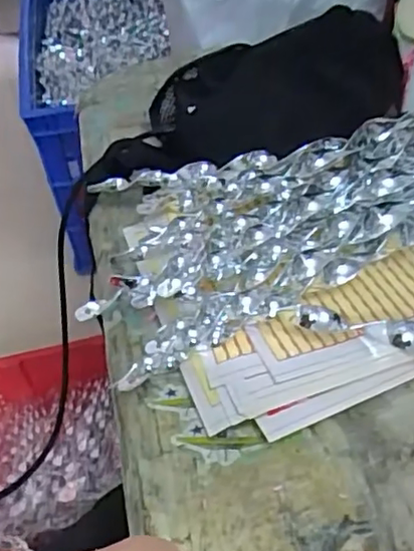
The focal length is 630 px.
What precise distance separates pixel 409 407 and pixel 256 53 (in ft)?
1.279

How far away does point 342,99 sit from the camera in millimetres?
614

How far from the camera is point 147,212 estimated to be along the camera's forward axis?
0.524 metres

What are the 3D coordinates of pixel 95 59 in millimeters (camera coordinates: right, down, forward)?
(-242, -471, 1390)

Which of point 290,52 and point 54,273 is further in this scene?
point 54,273

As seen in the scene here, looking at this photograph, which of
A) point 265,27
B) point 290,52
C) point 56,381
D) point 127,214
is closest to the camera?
point 127,214

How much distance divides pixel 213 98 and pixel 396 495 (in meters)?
0.403

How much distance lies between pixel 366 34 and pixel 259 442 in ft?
1.464

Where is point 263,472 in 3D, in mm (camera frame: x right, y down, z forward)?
(34, 118, 370)

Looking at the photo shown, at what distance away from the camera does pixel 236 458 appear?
0.379 metres

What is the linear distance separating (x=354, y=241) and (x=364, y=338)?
7.4cm

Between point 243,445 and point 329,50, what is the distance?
0.409 meters

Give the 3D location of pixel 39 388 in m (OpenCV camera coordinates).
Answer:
(-0.291, 0.198, 1.093)

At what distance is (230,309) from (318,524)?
147 millimetres

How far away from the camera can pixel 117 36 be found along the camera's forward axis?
147.7cm

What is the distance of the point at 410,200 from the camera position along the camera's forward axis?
1.535 feet

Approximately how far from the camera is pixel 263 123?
62.0 centimetres

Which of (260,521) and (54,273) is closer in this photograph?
(260,521)

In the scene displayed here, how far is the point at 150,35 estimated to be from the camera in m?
1.456

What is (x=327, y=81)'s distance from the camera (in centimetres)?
61.2

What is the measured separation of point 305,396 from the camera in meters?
0.395

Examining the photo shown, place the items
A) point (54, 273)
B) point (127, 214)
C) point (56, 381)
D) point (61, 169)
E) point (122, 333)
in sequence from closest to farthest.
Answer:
point (122, 333)
point (127, 214)
point (56, 381)
point (61, 169)
point (54, 273)

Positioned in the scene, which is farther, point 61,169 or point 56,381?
point 61,169
